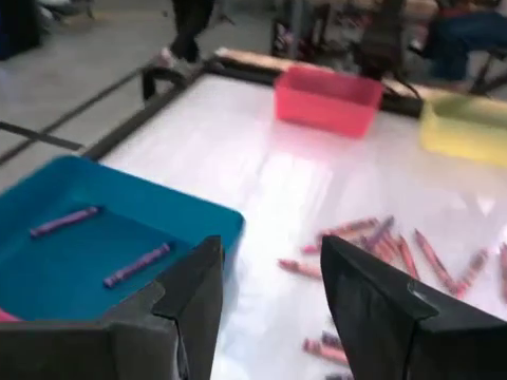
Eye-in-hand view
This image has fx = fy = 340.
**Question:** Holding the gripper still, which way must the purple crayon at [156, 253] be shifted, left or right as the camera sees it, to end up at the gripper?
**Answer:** right

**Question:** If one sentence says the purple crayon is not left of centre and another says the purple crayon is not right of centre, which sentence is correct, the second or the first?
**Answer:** the second

